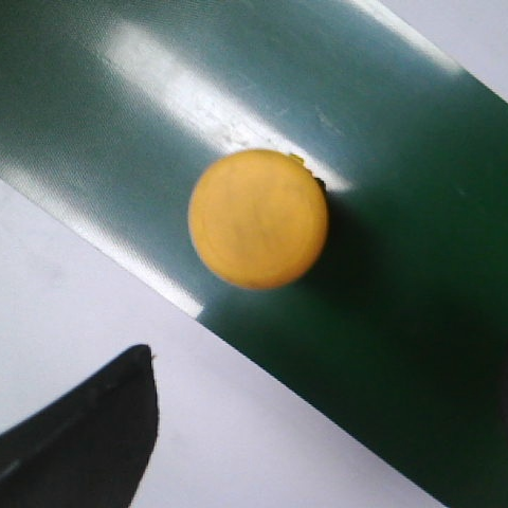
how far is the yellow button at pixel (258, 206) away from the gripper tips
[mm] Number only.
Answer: 49
